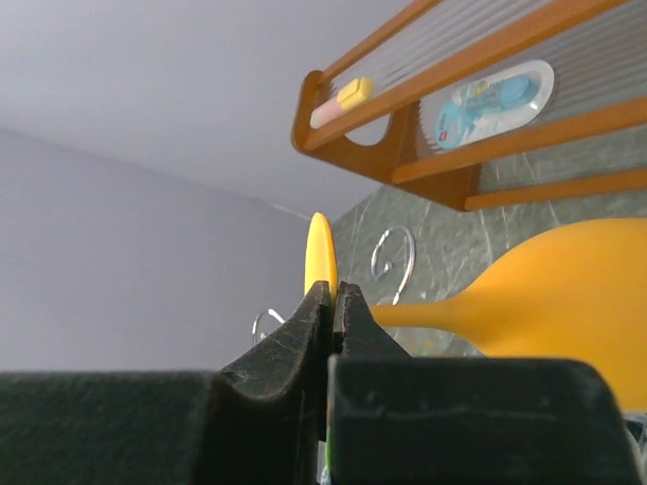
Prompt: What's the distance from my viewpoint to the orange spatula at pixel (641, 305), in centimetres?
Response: 14.8

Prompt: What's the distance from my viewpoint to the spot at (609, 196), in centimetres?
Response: 49.8

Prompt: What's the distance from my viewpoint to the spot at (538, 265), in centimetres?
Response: 16.5

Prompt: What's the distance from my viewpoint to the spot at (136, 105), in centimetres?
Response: 78.7

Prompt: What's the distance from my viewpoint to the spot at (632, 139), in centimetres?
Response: 48.9

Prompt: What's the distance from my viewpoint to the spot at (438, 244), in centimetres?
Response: 74.7

